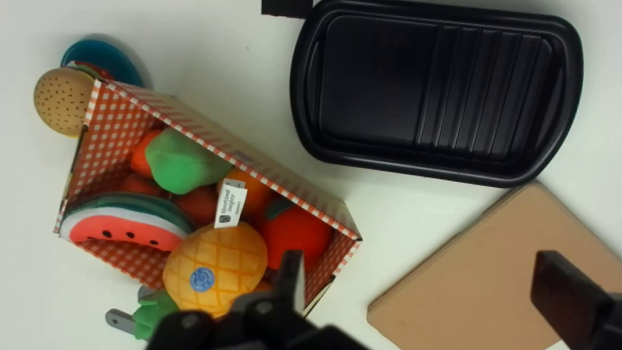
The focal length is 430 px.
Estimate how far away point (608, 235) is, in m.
0.443
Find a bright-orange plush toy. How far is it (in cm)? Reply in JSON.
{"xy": [289, 228], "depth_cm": 40.8}
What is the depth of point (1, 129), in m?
0.508
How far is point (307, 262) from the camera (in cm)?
42.6
